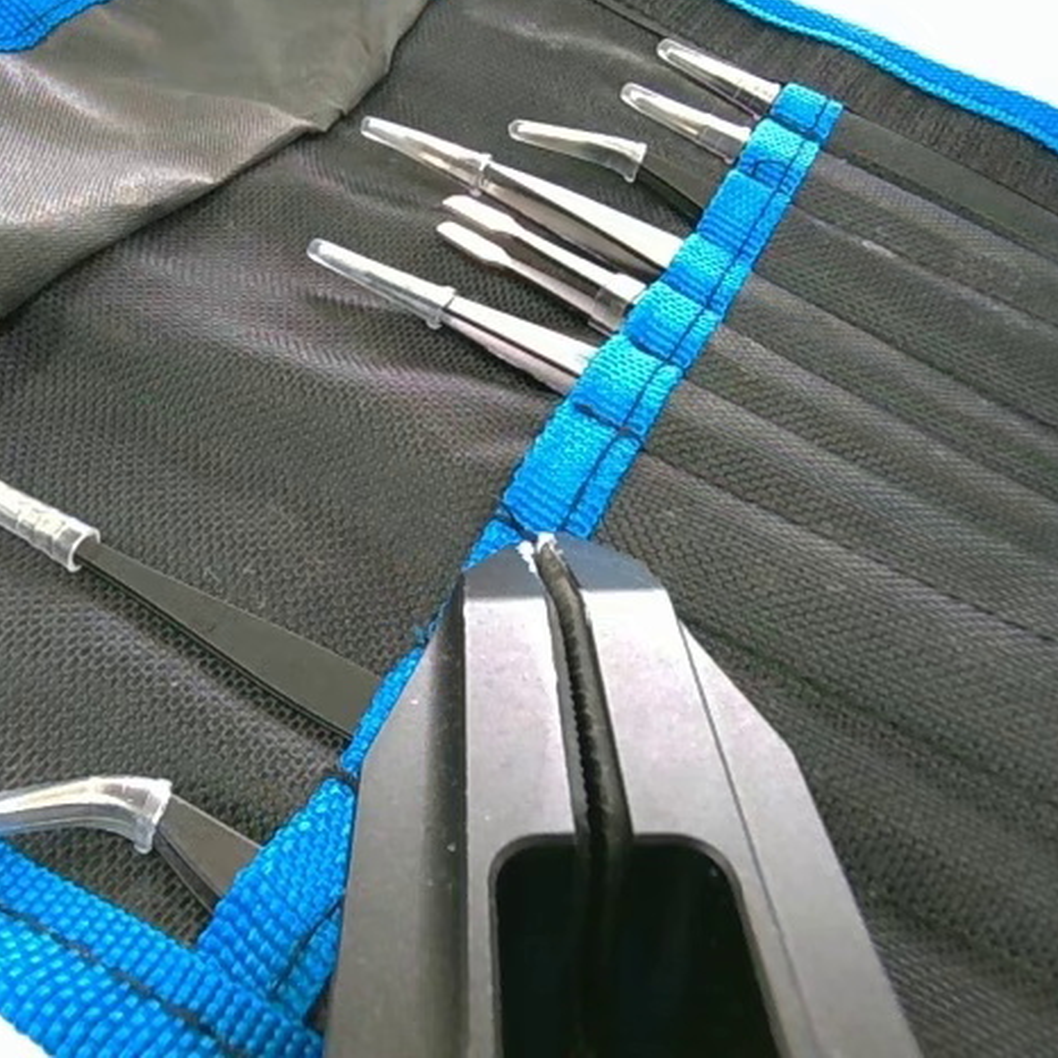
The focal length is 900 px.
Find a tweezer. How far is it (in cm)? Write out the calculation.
Position in the image: (630, 160)
Edge pixels: (538, 122), (705, 199)
Apparent size = √((705 − 538)² + (199 − 122)²) = 184 px
Actual size ≈ 3.8 cm
Depth = focal length × actual size / apparent size = 900 × 3.8 / 184 = 18.6 cm
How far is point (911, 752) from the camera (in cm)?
10.9
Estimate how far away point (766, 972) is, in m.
0.05
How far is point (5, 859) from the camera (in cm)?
9.3
